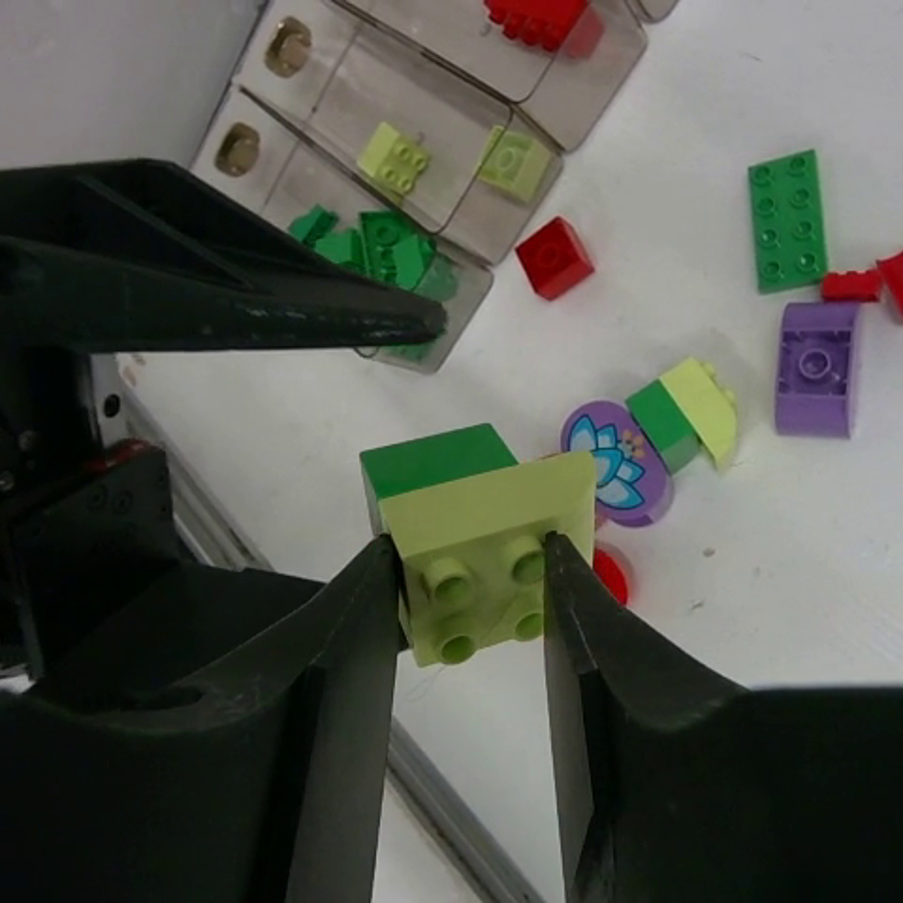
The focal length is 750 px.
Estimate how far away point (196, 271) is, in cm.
14.6
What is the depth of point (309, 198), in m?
0.539
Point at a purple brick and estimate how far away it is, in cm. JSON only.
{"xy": [821, 362], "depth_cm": 33.1}
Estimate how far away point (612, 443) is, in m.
0.362
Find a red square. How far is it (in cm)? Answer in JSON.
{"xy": [554, 254], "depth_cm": 40.4}
